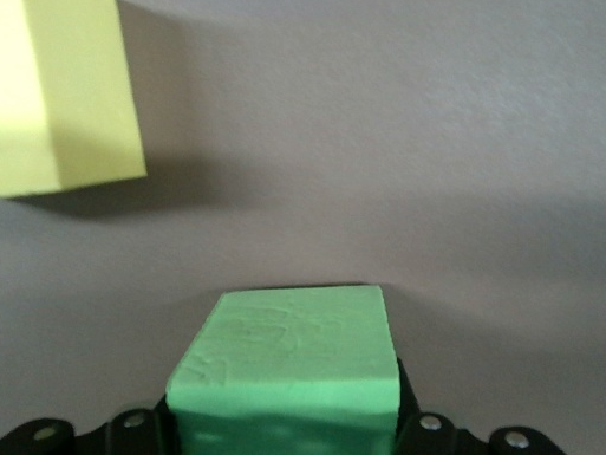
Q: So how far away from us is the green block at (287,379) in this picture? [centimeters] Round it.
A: 11 centimeters
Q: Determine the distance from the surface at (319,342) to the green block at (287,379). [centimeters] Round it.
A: 2 centimeters
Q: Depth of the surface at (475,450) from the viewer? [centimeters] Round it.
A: 11 centimeters
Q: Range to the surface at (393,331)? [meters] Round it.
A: 0.18 meters
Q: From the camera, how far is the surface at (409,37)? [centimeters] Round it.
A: 16 centimeters
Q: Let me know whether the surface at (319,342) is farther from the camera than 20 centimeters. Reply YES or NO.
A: NO
